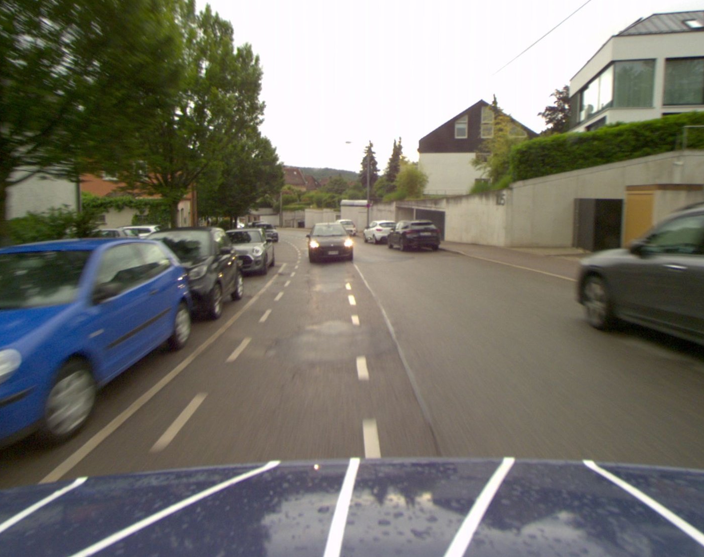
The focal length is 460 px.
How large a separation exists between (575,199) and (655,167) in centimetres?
328

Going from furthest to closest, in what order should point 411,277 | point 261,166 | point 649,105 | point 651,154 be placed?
point 261,166 > point 649,105 > point 651,154 > point 411,277

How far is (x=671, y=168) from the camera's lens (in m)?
18.2

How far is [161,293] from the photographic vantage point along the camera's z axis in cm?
539

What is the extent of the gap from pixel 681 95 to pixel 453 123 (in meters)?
22.4

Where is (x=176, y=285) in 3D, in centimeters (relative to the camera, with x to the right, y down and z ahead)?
(-228, 7, 602)

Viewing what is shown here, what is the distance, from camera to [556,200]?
19.5 meters

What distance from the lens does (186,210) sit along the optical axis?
32.0 meters

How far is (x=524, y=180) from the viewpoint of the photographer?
64.9 ft

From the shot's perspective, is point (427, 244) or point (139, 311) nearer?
point (139, 311)

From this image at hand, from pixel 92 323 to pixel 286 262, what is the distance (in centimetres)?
1458

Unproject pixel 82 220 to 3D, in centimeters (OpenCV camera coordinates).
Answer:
(-932, -204, 1576)

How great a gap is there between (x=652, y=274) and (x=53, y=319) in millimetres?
6003

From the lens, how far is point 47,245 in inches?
530

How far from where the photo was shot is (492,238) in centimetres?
2167

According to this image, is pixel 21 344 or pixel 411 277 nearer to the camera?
pixel 21 344

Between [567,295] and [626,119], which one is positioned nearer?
[567,295]

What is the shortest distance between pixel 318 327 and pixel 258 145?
103 ft

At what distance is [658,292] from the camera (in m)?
4.96

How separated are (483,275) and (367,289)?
3.77 m

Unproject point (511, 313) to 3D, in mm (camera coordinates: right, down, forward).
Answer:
(2784, 588, 8002)

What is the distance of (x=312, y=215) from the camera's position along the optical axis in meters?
66.2

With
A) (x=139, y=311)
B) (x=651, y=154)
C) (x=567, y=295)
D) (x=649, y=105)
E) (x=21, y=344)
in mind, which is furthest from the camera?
(x=649, y=105)
